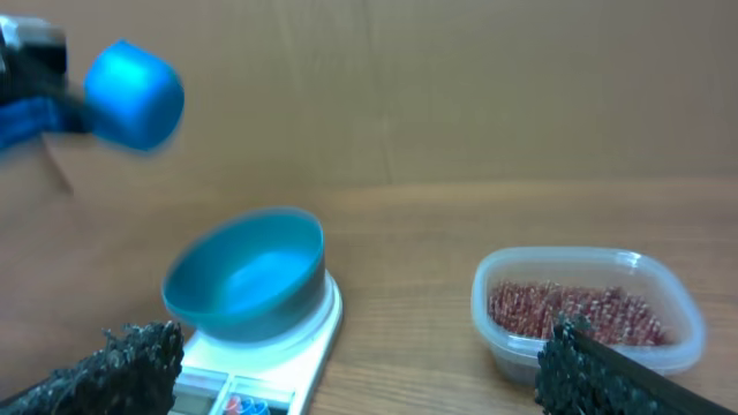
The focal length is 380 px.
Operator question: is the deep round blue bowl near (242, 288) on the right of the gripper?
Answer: no
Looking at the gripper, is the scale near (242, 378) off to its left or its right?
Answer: left
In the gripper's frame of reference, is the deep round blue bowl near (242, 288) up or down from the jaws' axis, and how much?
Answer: down 19.9 centimetres
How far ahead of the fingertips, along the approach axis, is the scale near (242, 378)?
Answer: roughly 18.0 centimetres
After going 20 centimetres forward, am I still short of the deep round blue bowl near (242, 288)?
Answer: yes
